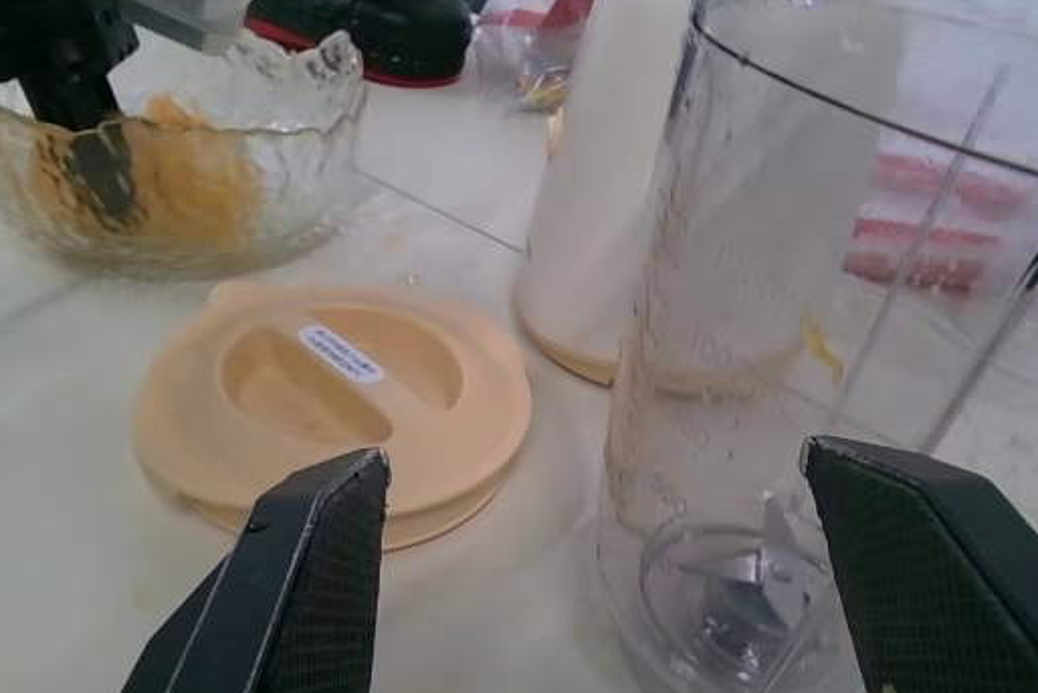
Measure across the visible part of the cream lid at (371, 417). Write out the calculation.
True size ≈ 12.6 cm
Edges: (143, 384), (521, 440)
Apparent size = √((521 - 143)² + (440 - 384)²) = 382 px
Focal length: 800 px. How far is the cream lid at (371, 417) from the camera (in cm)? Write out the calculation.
Depth = focal length × true size / apparent size = 800 × 12.6 / 382 = 26.4 cm
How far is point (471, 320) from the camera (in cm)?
31.8
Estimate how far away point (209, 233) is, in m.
0.34
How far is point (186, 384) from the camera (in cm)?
26.8
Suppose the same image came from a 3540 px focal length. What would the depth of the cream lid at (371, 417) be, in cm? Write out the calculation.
Depth = focal length × true size / apparent size = 3540 × 12.6 / 382 = 116.8 cm
